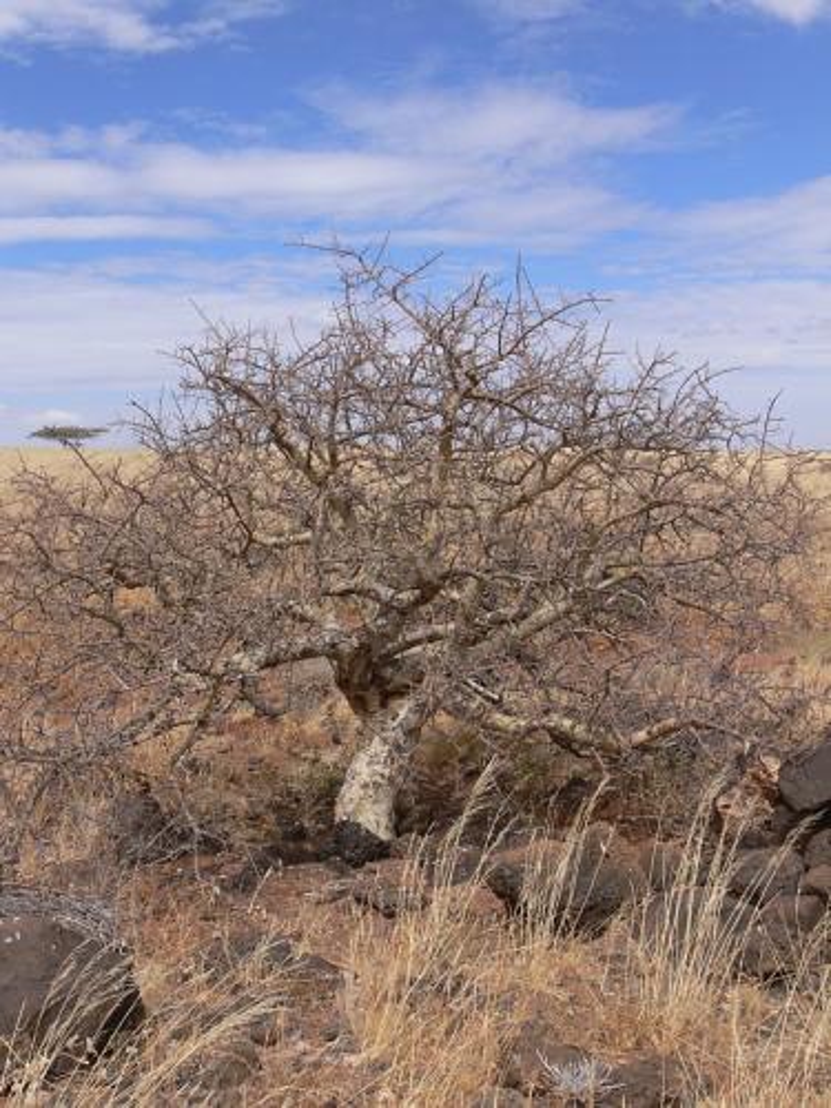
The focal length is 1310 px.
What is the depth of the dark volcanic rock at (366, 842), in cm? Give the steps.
Opposite edges: (334, 843), (392, 843)
Real size: about 34.0 cm
Size in the image = 392 - 334 = 58 px
Depth = focal length * real size / size in the image = 1310 * 34.0 / 58 = 767.9 cm
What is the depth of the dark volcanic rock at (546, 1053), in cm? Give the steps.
Opposite edges: (500, 1054), (588, 1054)
Real size: about 31.1 cm
Size in the image = 588 - 500 = 88 px
Depth = focal length * real size / size in the image = 1310 * 31.1 / 88 = 463.0 cm
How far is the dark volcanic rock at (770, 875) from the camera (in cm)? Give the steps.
Opposite edges: (731, 873), (802, 873)
Real size: about 35.4 cm
Size in the image = 802 - 731 = 71 px
Depth = focal length * real size / size in the image = 1310 * 35.4 / 71 = 653.2 cm
